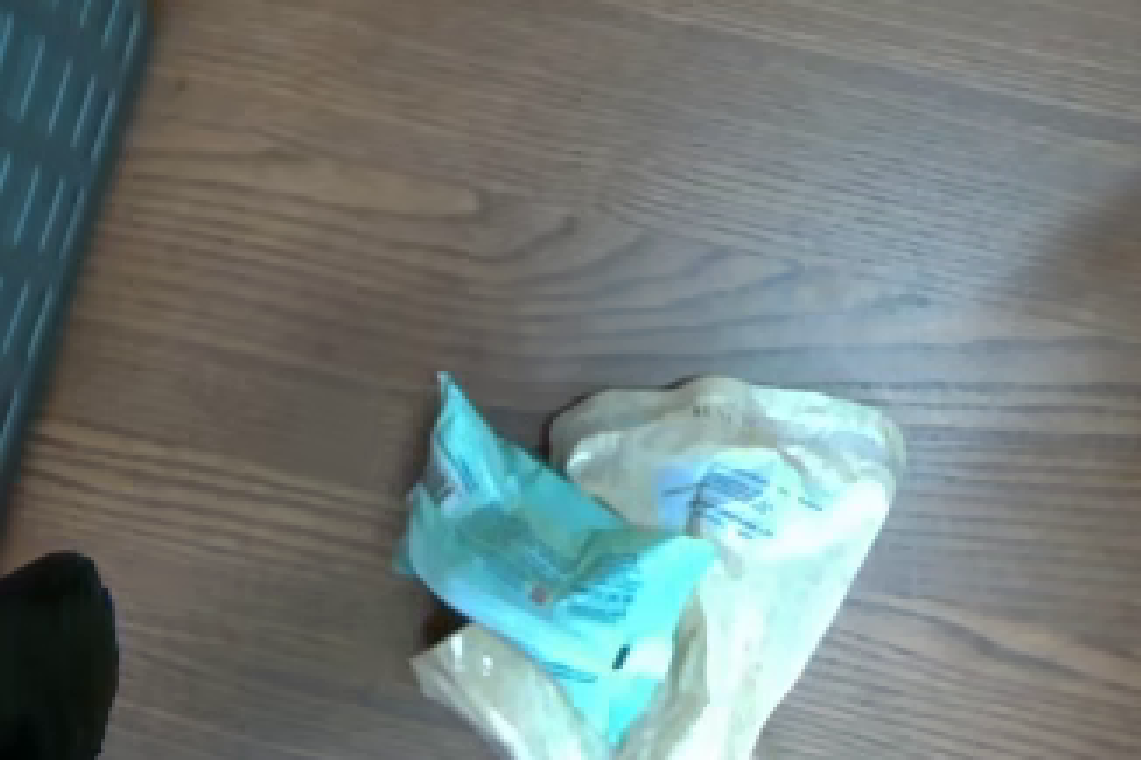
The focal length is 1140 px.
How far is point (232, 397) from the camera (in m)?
0.442
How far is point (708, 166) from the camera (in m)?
0.469
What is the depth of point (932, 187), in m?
0.475
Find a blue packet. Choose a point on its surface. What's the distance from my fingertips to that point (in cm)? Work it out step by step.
Where the fingertips would meet: at (687, 623), depth ≈ 9.5 cm
Blue packet: at (579, 583), depth ≈ 37.1 cm
Ahead = object depth - fingertip depth = 37.1 - 9.5 = 27.6 cm
Right of the fingertips ≈ -3.8 cm
Down from the fingertips ≈ 8.5 cm
Total distance = sqrt(ahead^2 + right^2 + down^2) = sqrt(27.6^2 + (-3.8)^2 + 8.5^2) = 29.1 cm
